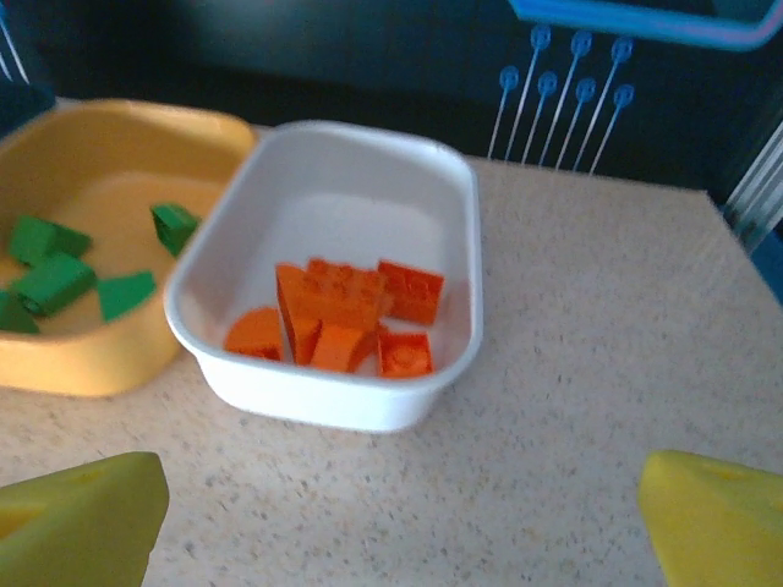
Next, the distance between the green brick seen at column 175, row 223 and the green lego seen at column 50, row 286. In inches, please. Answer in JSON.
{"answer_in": 3.4}

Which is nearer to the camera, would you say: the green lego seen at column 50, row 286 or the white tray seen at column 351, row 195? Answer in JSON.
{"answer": "green lego"}

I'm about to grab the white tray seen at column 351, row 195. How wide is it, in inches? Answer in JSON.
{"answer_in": 6.4}

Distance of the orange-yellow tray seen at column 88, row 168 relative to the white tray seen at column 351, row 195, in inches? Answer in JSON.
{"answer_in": 8.5}

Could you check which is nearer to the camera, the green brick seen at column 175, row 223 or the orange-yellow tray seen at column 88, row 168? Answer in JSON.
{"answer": "green brick"}

